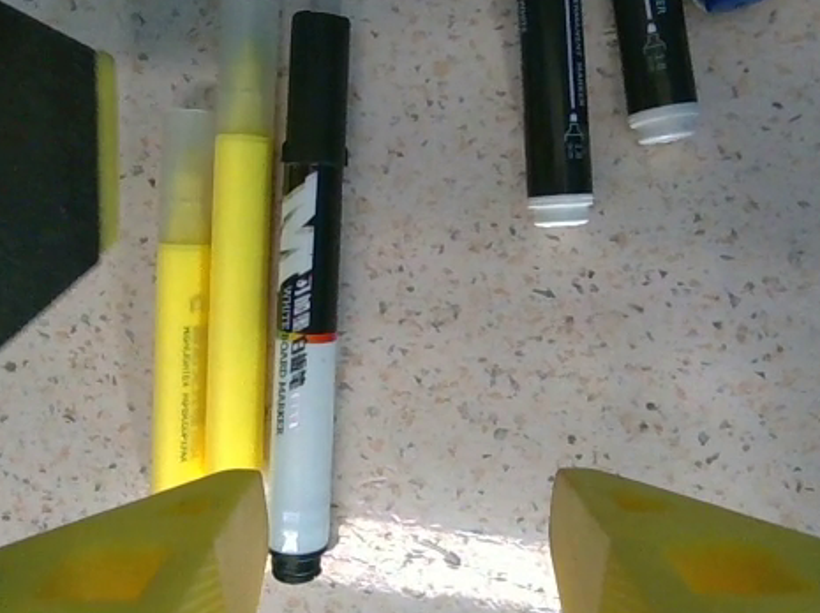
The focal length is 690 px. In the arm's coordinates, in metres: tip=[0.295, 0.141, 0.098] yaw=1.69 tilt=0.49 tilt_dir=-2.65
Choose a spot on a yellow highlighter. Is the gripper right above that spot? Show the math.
Yellow highlighter: at (247, 64)
Spot straight below the gripper: (471, 379)
Gap right in the image ~ -0.056 m
Gap up in the image ~ 0.082 m
Image right, in the arm's axes = (cos(yaw), sin(yaw)) = (cos(1.69), sin(1.69)) = (-0.119, 0.993)
Image up, in the arm's axes = (-sin(yaw), cos(yaw)) = (-0.993, -0.119)
Move = gap right * image right + gap up * image up = -0.056 * (-0.119, 0.993) + 0.082 * (-0.993, -0.119) = (-0.075, -0.065) m
Target = tip + move = (0.295, 0.141) + (-0.075, -0.065) = (0.220, 0.076) m
Distance to move = sqrt((-0.075)**2 + (-0.065)**2) = 0.099 m
Lined up (within 0.02 m)? 0.099 >= 0.02, so no
